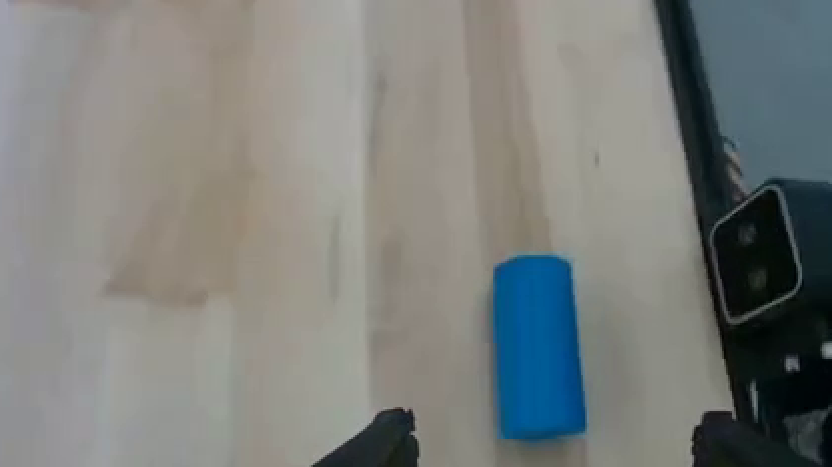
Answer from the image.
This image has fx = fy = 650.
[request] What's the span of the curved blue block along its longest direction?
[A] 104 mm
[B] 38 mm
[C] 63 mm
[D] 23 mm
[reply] [C] 63 mm
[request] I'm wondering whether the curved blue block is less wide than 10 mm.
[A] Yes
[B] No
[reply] [B] No
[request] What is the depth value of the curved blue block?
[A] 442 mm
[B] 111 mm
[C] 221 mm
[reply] [C] 221 mm
